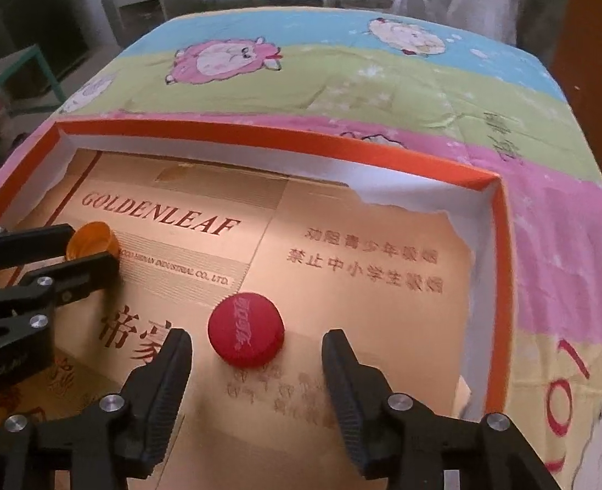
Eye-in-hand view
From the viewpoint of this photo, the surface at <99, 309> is 14.4 centimetres away.
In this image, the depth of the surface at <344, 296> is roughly 14.5 centimetres.
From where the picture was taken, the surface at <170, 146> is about 19.2 centimetres away.
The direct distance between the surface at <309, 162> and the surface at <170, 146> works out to 8.8 centimetres.
